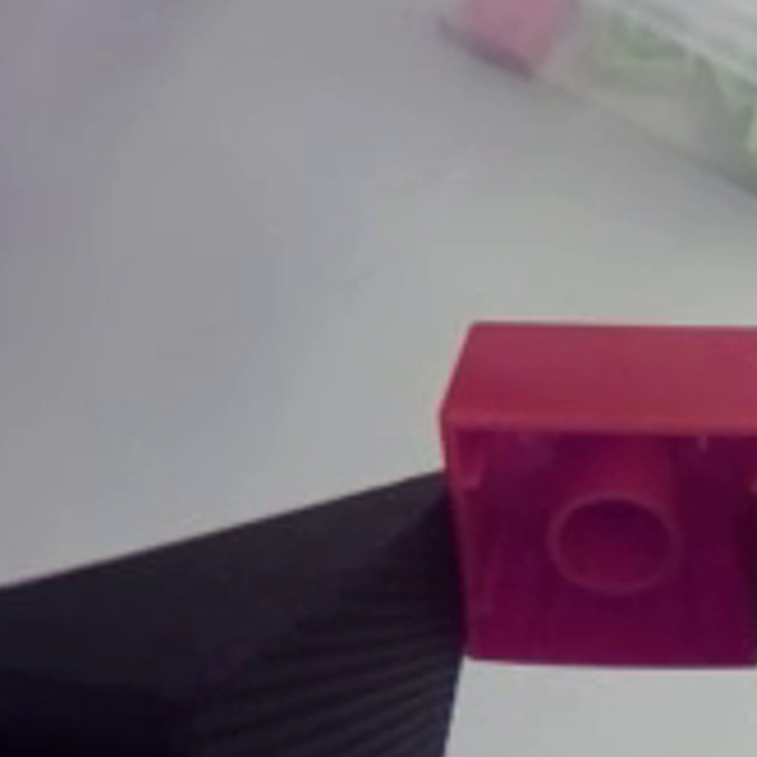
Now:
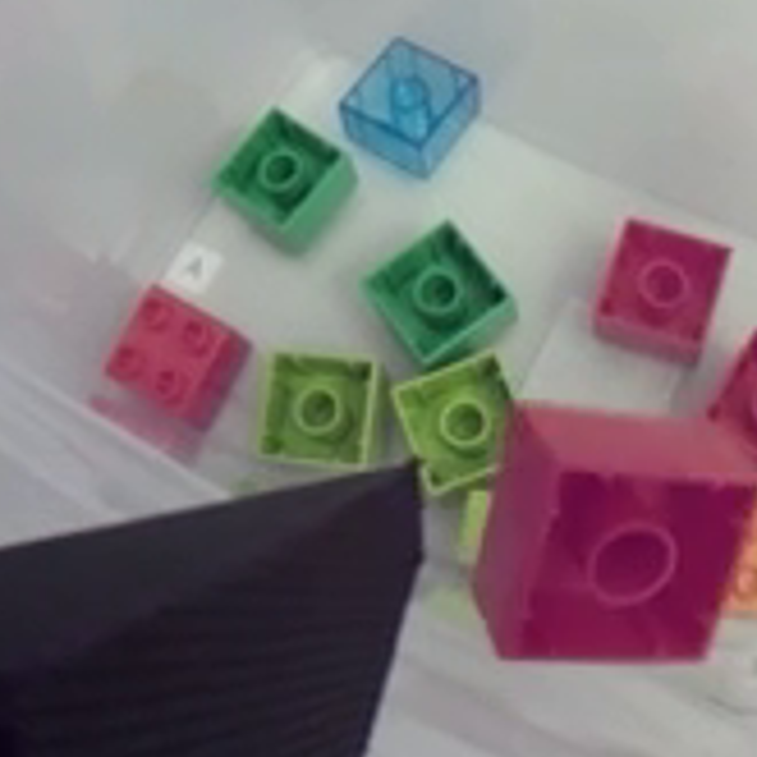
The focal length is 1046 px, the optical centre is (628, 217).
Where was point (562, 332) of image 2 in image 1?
out of view
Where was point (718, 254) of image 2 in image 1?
out of view
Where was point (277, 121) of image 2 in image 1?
out of view
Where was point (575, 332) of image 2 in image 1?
out of view
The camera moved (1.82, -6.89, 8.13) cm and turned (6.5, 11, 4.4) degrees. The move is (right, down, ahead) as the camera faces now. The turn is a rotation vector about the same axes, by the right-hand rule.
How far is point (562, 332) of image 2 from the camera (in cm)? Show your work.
In image 1: out of view, so can't triangulate
Estimated depth ≈ 30.9 cm
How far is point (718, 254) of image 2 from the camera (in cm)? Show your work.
In image 1: out of view, so can't triangulate
Estimated depth ≈ 29.5 cm
